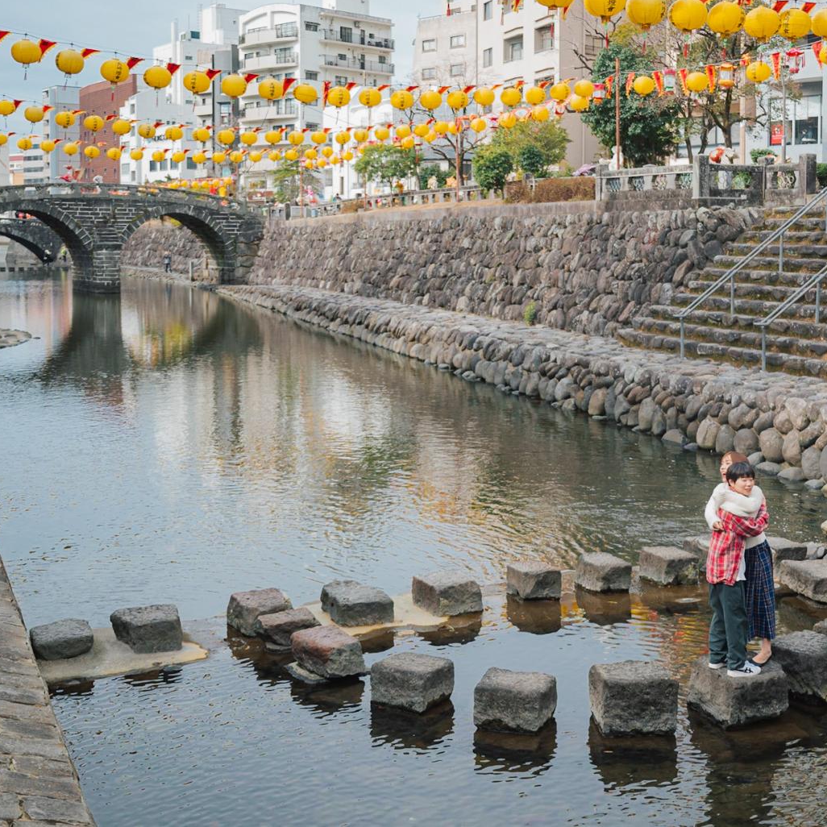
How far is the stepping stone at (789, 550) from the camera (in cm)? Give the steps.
Endpoints: (770, 548), (807, 548)
Physical size ~ 32.4 cm
Size in the image = 807 - 770 = 37 px
Focal length ~ 1160 px
Depth = focal length * physical size / size in the image = 1160 * 32.4 / 37 = 1015.8 cm
